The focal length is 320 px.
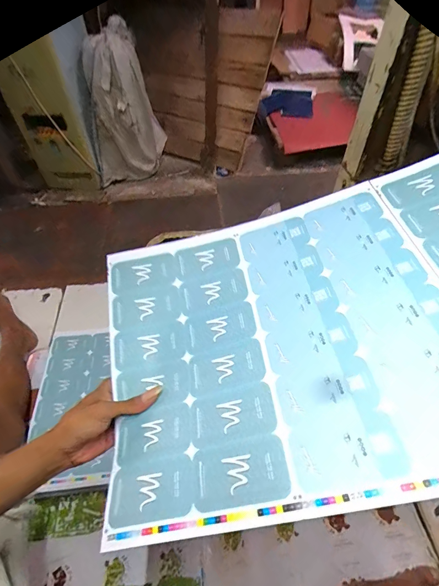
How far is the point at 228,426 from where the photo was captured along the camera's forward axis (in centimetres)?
33.3

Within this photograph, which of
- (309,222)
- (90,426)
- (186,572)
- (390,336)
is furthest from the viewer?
(186,572)

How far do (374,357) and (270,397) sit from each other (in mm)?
112

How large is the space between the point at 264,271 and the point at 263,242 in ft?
0.16

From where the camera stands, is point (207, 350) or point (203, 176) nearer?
point (207, 350)

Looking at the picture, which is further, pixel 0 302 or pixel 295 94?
pixel 295 94

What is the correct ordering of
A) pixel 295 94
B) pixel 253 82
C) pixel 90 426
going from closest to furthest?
pixel 90 426 → pixel 253 82 → pixel 295 94

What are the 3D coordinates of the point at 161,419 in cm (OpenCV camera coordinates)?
(-6.7, 14.6, 36.7)

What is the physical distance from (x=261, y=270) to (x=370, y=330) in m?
0.16

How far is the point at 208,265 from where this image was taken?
460 millimetres

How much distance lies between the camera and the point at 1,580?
37.6 cm

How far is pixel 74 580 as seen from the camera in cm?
58.3

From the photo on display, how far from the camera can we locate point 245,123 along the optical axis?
1509 millimetres

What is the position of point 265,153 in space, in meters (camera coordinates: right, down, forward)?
(0.238, -0.721, 1.642)

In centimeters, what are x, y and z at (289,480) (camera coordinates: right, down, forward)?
(6.3, 16.7, 28.4)

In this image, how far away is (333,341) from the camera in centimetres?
34.2

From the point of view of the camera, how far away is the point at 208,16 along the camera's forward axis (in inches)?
44.31

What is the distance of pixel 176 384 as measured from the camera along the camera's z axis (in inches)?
15.25

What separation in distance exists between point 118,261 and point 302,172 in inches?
57.16

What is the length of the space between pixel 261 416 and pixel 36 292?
105.0 centimetres

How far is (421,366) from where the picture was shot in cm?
29.5

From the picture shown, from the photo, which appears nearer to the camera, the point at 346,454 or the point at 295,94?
the point at 346,454

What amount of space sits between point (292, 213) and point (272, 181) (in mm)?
1310
